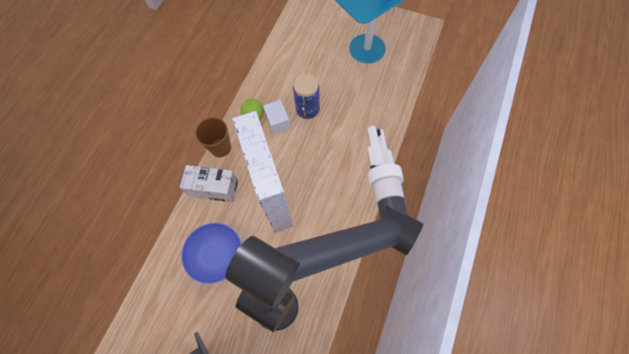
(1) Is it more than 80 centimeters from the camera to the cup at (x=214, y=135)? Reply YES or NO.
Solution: YES
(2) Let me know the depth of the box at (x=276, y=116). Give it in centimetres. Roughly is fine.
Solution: about 110 centimeters
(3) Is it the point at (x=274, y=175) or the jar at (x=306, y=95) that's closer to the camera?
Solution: the point at (x=274, y=175)
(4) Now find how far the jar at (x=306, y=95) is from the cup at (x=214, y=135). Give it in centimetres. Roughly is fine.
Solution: about 29 centimeters
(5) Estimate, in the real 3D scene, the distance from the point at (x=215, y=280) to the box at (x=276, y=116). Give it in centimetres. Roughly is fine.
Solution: about 47 centimeters
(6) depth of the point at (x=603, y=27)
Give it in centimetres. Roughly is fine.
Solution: about 206 centimeters
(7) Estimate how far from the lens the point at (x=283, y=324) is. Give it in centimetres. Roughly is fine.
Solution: about 92 centimeters
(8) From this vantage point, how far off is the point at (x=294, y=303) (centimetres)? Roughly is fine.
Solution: about 93 centimeters
